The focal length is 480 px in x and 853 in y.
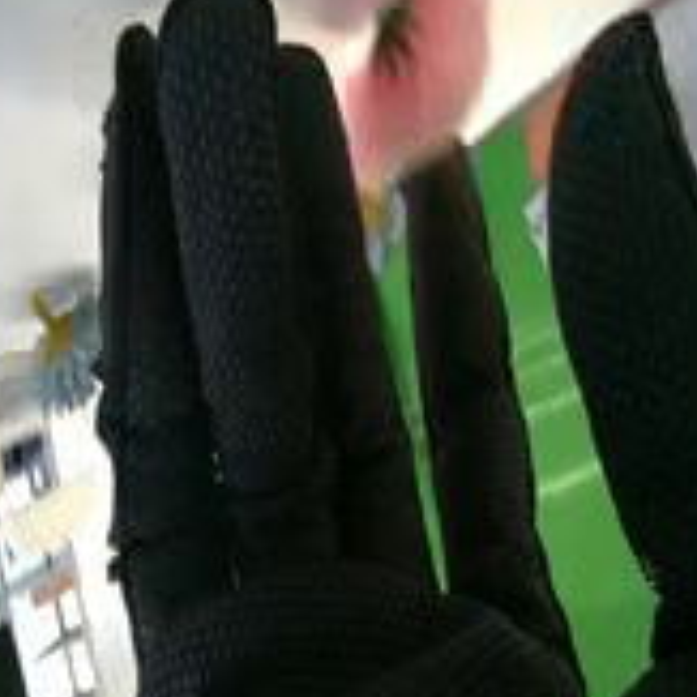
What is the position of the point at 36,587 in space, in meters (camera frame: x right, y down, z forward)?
(-2.104, 0.908, 3.242)

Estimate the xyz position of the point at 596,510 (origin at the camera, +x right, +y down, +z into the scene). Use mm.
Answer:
(627, 231, 1213)

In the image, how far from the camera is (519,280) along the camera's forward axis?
119.9 centimetres

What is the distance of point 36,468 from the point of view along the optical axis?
120.63 inches

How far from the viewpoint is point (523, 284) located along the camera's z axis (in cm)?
119.7

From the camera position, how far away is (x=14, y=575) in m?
3.295

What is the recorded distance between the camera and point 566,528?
124.0 cm

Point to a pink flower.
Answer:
(429,53)

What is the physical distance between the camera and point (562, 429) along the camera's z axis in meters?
1.206

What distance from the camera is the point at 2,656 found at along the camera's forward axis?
2.601ft

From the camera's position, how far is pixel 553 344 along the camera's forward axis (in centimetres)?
118.6
